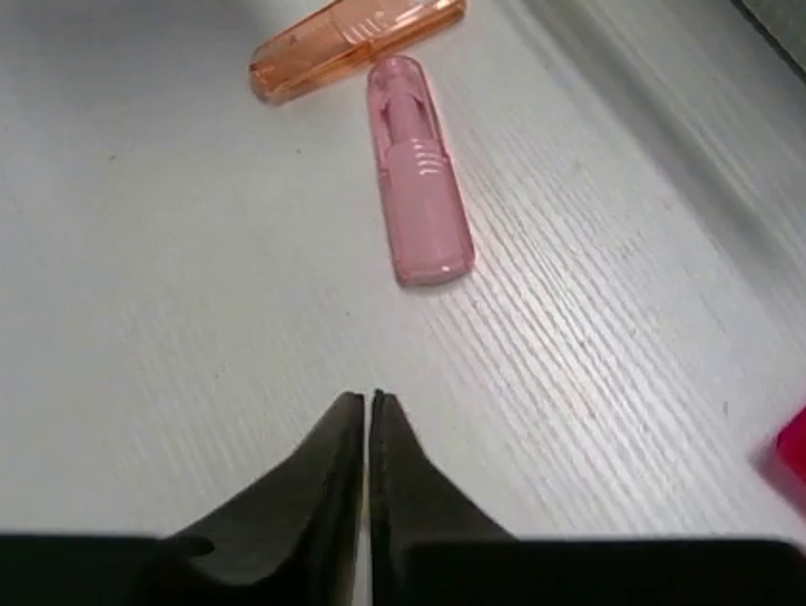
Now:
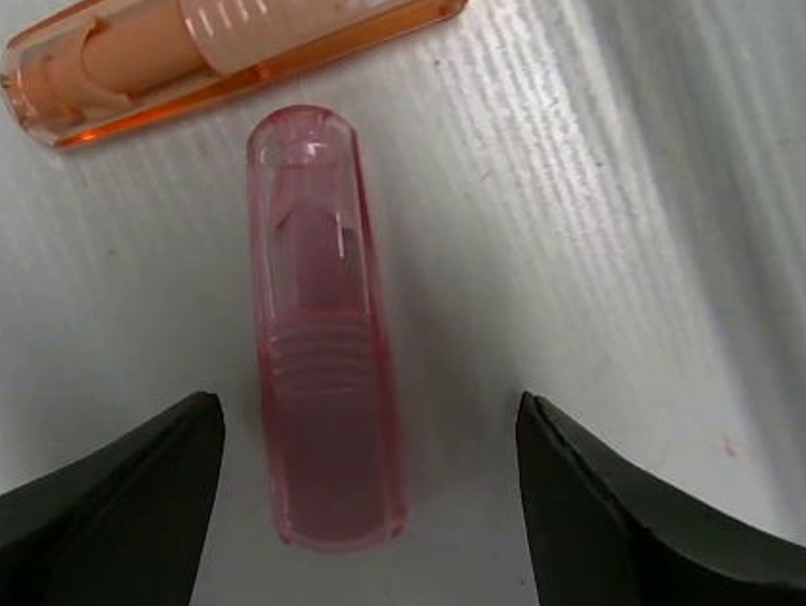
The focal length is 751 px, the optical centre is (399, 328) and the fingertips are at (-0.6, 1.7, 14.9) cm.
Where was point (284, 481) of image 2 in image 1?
[398, 234]
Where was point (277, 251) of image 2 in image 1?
[384, 122]
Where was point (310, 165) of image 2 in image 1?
[399, 75]
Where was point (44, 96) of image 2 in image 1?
[271, 70]
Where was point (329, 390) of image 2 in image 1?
[418, 178]
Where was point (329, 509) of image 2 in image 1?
[425, 246]
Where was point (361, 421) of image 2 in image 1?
[438, 192]
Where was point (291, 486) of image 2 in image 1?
[402, 236]
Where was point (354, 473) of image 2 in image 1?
[438, 222]
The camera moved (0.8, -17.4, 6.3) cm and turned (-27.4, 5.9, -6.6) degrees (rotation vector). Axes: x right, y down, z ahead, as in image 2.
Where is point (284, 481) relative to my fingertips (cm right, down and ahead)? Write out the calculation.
Match in image 1: (398, 234)
Lens distortion: small
With the camera's turn undone = (398, 234) rotated by (27.4, -5.9, 6.6) degrees = (348, -194)
Parallax in y = -194 - 481 = -675 px
Pixels from centre = -194 - 328 = -522 px
Depth = (focal length * move down - pixels from centre * move ahead) / parallax = (751 * (-17.4) - (-522) * 6.3) / (-675) = (-13067.4 - (-3288.6)) / (-675) = -9778.8 / (-675) = 14.5 cm
Right of the camera = (x - centre x) * depth / focal length = (284 - 399) * 14.5 / 751 = -2.2 cm
Down from the camera = (y - centre y) * depth / focal length = (481 - 328) * 14.5 / 751 = 3.0 cm
Offset = (right, down, depth) - fingertips = (-2.2, 3.0, 14.5) - (-0.6, 1.7, 14.9) = (-1.6, 1.3, -0.4) cm
Between the fingers? yes
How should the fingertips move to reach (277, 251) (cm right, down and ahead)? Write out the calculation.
Match in image 1: (384, 122)
Lens distortion: small
With the camera's turn undone = (384, 122) rotated by (27.4, -5.9, 6.6) degrees = (345, -375)
Parallax in y = -375 - 251 = -626 px
Pixels from centre = -375 - 328 = -703 px
Depth = (focal length * move down - pixels from centre * move ahead) / parallax = (751 * (-17.4) - (-703) * 6.3) / (-626) = (-13067.4 - (-4428.9)) / (-626) = -8638.5 / (-626) = 13.8 cm
Right of the camera = (x - centre x) * depth / focal length = (277 - 399) * 13.8 / 751 = -2.2 cm
Down from the camera = (y - centre y) * depth / focal length = (251 - 328) * 13.8 / 751 = -1.4 cm
Offset = (right, down, depth) - fingertips = (-2.2, -1.4, 13.8) - (-0.6, 1.7, 14.9) = (-1.6, -3.1, -1.1) cm
Between the fingers? no
